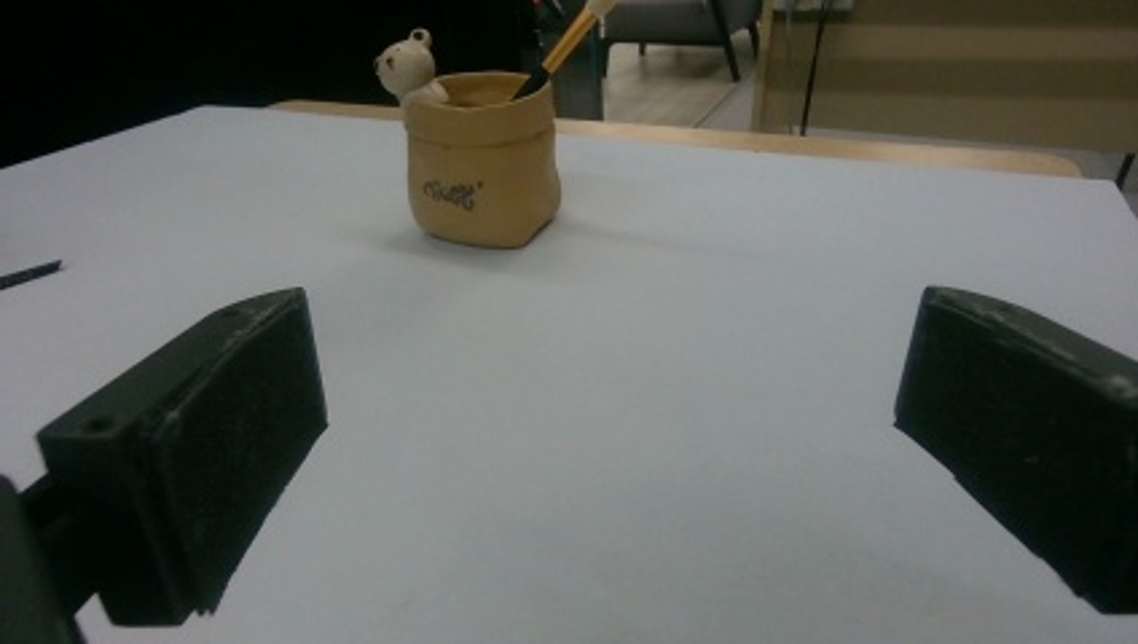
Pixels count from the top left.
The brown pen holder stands 7.4 cm high.
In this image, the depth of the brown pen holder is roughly 28.8 cm.
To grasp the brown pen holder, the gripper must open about 7.7 cm.
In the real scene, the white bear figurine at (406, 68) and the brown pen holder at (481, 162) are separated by 5.6 cm, point to point.
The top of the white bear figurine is 10.2 cm above the table.
